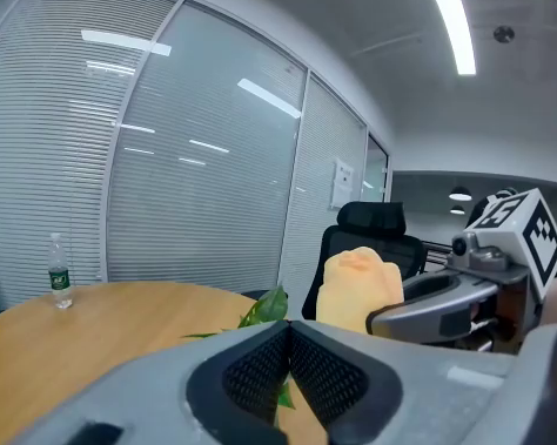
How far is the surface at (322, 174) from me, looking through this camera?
1.523 metres

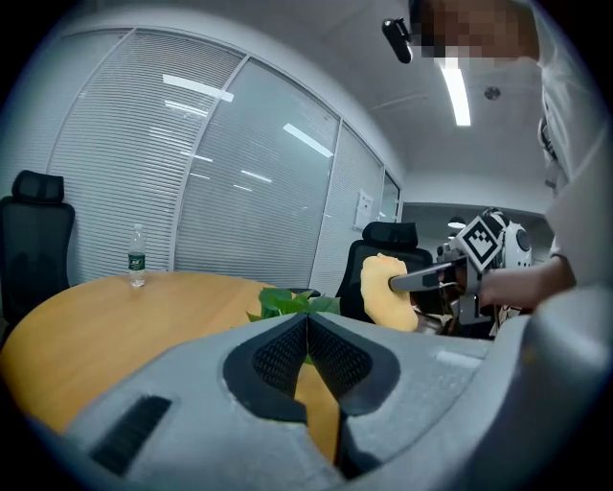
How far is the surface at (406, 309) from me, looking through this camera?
0.205 metres

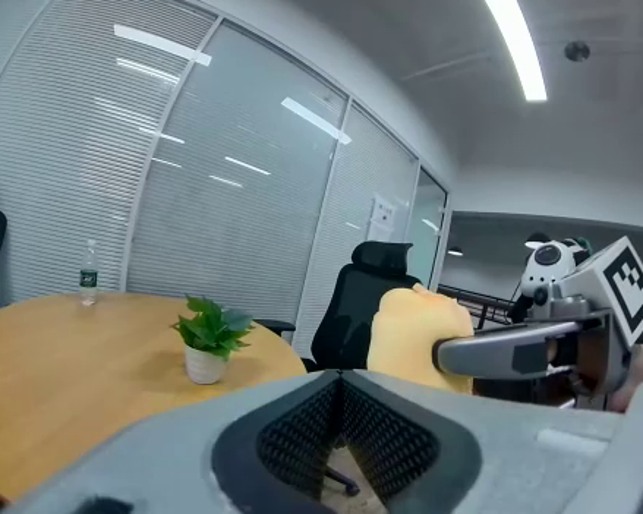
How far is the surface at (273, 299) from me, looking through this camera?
1.459 metres

